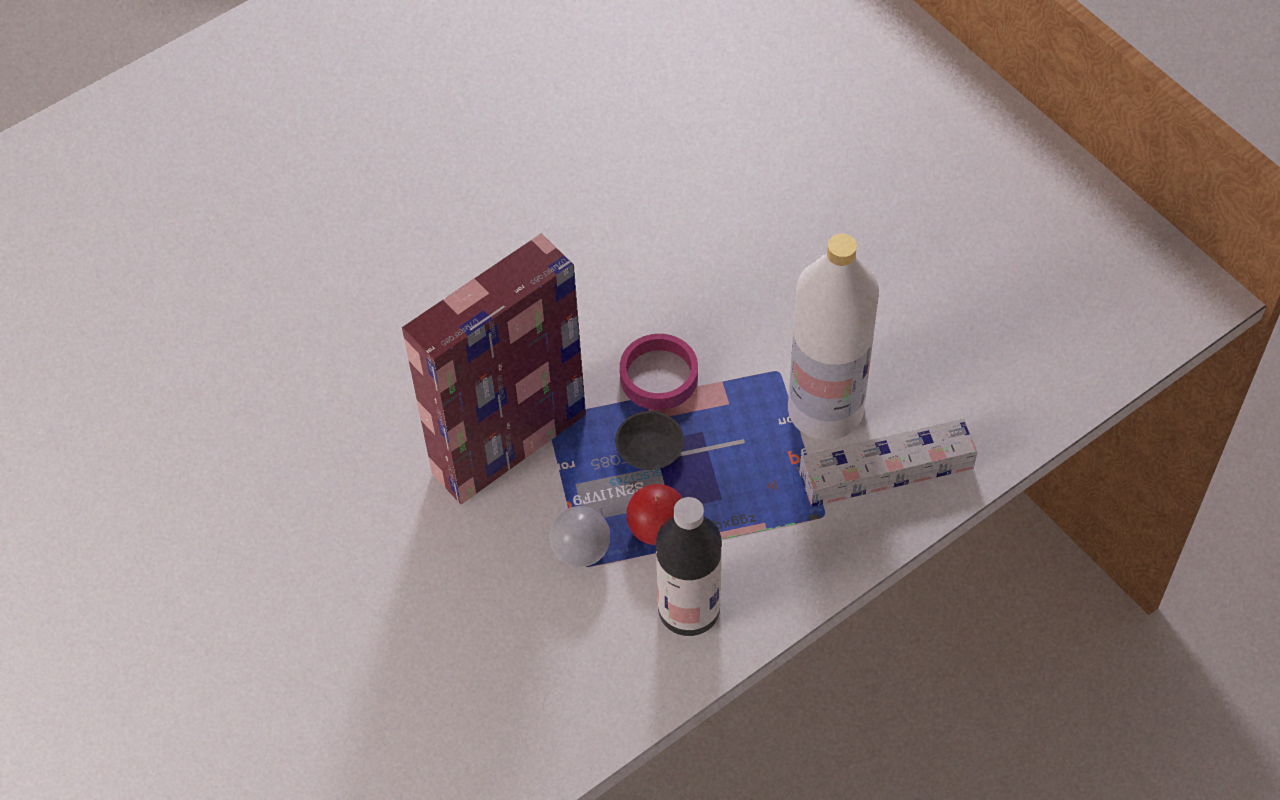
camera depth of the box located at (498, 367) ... 7 ft
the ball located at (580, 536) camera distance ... 7 ft
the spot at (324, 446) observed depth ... 8 ft
